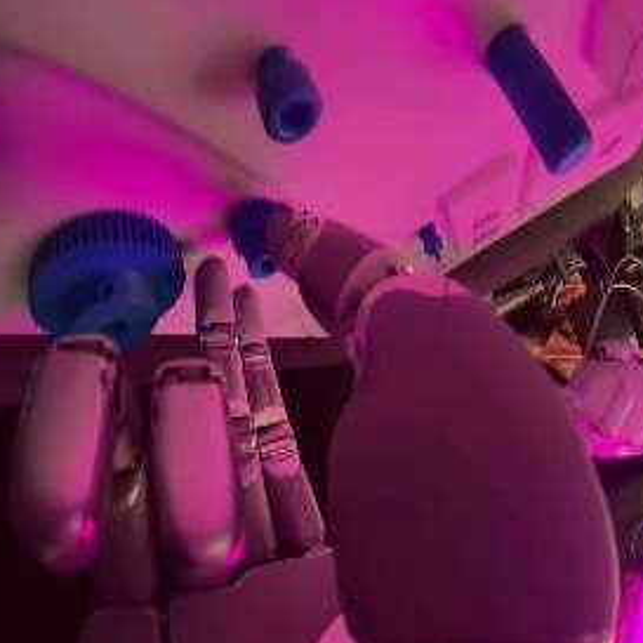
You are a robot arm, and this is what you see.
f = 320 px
Distance of the spot at (104, 269) from the lens?
9.1 cm
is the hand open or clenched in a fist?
Open, not a fist
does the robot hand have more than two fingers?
Yes, more than two
Is the camera more than 20 cm away from pixel (264, 170)? Write 1 for yes and 0 for no.
0
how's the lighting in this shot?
There's a strong pink-magenta cast over the whole scene.
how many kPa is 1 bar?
1 bar is 100 kPa.
What's the z-distance of pixel (439, 142) from the camera?
12.4 cm
